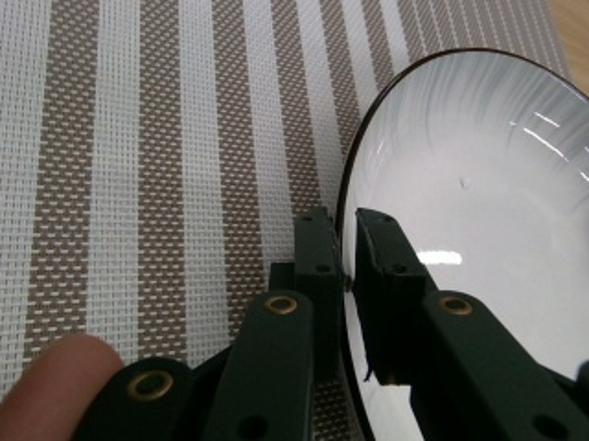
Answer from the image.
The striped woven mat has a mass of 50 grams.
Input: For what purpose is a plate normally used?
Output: A plate is normally used for serving and holding food.
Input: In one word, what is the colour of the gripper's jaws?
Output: Black
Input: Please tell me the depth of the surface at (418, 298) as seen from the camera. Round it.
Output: ~0.07 m.
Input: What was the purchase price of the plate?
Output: The photo cannot show this.
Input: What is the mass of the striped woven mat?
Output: The striped woven mat has a mass of 50 grams.
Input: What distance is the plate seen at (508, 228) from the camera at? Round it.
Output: ~0.16 m.
